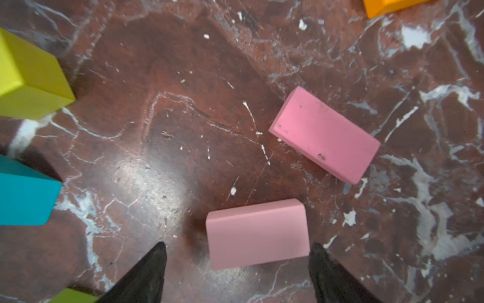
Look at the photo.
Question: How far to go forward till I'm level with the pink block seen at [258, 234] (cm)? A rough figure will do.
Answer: Roughly 1 centimeter

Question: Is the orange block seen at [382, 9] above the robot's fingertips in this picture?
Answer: Yes

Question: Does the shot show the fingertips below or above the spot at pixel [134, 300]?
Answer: Above

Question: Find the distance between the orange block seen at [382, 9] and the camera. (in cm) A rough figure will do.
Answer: Roughly 11 centimeters

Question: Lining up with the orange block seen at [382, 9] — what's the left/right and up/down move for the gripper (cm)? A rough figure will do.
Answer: Right 9 centimeters, then up 11 centimeters

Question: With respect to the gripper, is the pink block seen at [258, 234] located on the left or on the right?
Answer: Right

